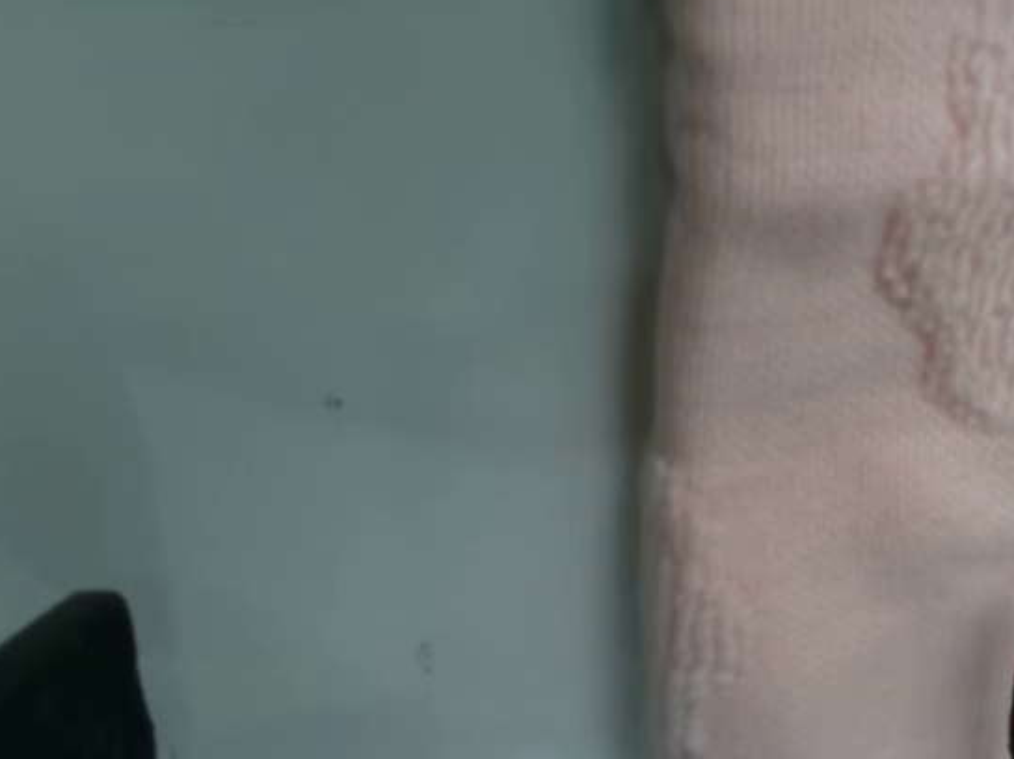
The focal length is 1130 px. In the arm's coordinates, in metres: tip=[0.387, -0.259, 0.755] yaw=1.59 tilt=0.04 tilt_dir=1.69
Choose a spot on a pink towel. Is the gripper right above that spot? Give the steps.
Pink towel: pixel (903, 395)
Where the gripper would land: (574, 543)
Error right in the picture ~ 0.033 m
Error up in the picture ~ 0.021 m
Picture right, in the arm's axes = (cos(yaw), sin(yaw)) = (cos(1.59), sin(1.59)) = (-0.019, 1.000)
Picture up, in the arm's axes = (-sin(yaw), cos(yaw)) = (-1.000, -0.019)
Move = error right * picture right + error up * picture up = 0.033 * (-0.019, 1.000) + 0.021 * (-1.000, -0.019) = (-0.022, 0.033) m
Target = tip + move = (0.387, -0.259) + (-0.022, 0.033) = (0.365, -0.226) m
Length of the move = sqrt((-0.022)**2 + 0.033**2) = 0.040 m
Lined up (within 0.02 m)? 0.040 >= 0.02, so no
